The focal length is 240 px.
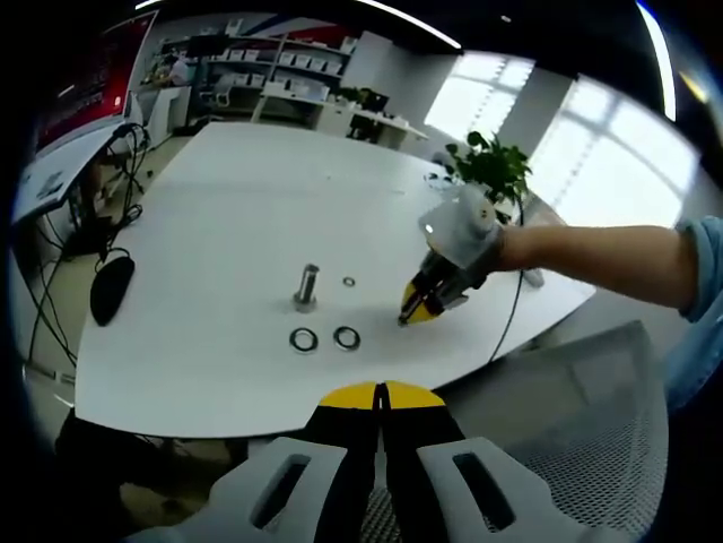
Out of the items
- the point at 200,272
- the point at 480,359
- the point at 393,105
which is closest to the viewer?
the point at 200,272

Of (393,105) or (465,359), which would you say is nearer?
(465,359)

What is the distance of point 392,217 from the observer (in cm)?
59.9

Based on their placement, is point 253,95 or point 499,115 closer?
point 499,115

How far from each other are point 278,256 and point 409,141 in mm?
3741

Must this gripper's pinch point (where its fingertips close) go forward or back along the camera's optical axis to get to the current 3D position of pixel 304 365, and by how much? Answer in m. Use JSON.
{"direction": "forward", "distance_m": 0.134}

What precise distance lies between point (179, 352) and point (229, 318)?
0.08m

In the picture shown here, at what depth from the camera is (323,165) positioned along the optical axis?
697 millimetres

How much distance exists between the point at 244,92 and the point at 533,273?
16.468 feet

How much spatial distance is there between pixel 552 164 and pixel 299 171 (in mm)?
2807

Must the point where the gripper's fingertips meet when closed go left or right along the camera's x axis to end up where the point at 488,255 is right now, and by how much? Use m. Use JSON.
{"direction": "right", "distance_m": 0.125}

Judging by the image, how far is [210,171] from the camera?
1.513ft

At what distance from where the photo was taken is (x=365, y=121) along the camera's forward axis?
3451mm

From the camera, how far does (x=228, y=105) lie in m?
2.86

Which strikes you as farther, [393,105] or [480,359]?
[393,105]

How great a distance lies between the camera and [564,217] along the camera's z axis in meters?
1.98

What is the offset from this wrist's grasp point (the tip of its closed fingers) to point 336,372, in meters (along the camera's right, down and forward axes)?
(-0.044, 0.065, 0.142)

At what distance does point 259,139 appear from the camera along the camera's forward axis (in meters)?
0.71

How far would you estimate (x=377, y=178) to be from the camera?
0.78 meters

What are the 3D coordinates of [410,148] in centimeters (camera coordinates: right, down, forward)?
(57.7, -208.1, 350.3)

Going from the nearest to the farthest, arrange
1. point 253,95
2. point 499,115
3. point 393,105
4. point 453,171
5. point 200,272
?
point 200,272, point 453,171, point 499,115, point 253,95, point 393,105

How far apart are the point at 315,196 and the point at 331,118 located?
8.922 feet

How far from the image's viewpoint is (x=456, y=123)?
3317mm

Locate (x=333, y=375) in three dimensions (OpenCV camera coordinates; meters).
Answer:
(-0.049, 0.117, 0.264)

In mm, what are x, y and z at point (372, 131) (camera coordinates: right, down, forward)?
(-55, -2488, 3605)

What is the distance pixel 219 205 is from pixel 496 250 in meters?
0.48

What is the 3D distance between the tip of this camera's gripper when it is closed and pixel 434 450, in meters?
0.07
